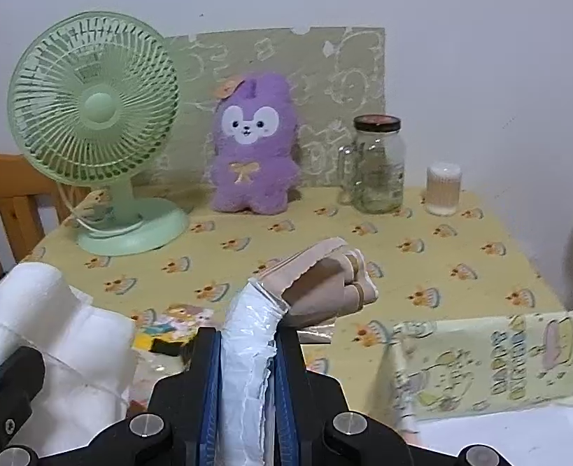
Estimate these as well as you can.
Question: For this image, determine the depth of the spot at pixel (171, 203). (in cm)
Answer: Close to 66.6 centimetres.

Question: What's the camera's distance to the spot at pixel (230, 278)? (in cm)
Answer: That's 49.8 centimetres.

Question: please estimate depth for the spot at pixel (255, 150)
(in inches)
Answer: Somewhere near 24.8 inches.

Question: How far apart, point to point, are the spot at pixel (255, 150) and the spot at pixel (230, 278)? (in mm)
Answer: 220 millimetres or so.

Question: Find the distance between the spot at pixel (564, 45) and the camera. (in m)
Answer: 0.616 metres, roughly.

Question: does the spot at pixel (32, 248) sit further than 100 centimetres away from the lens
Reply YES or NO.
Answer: NO

